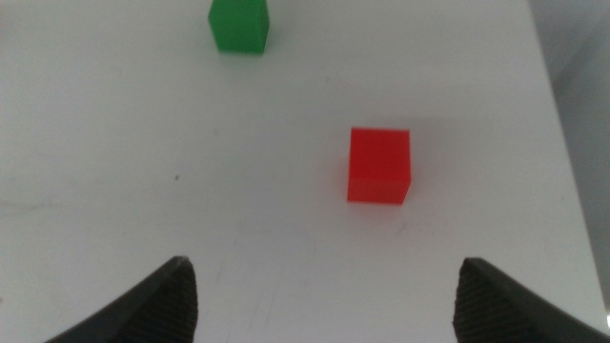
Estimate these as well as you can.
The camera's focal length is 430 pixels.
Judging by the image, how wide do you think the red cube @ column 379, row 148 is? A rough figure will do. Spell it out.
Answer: two inches
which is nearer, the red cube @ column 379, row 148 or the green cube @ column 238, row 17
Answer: the red cube
